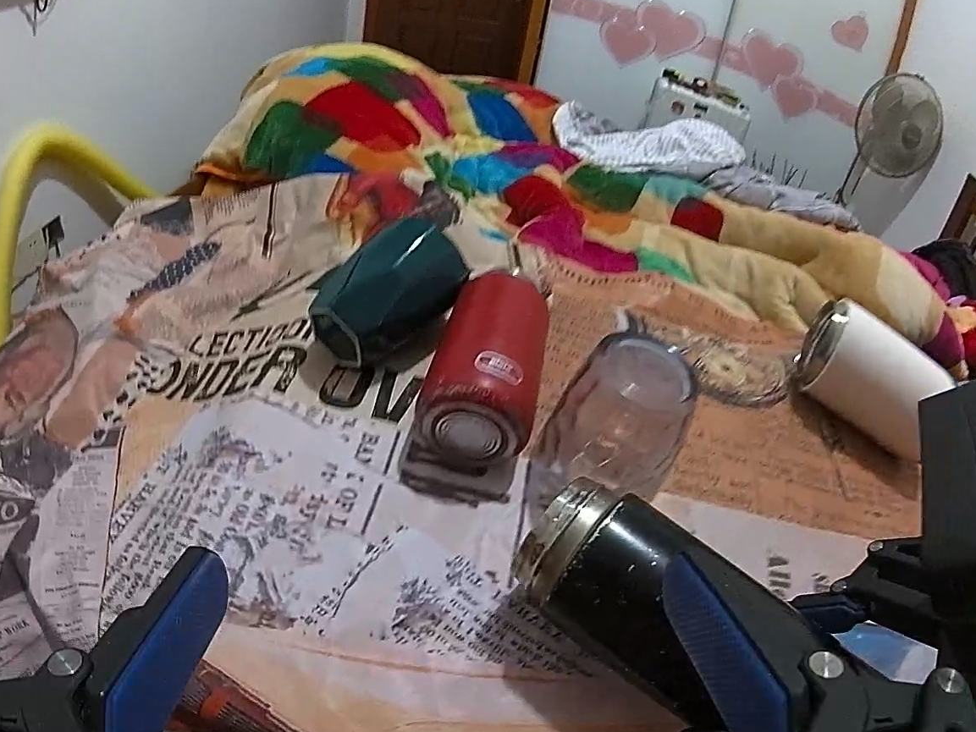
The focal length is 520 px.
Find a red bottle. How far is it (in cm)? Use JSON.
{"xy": [478, 396], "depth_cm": 24.0}
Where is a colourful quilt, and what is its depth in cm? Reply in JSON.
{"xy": [366, 113], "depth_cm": 65.7}
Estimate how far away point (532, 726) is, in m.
0.187
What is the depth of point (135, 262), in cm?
47.5
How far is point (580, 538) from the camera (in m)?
0.172
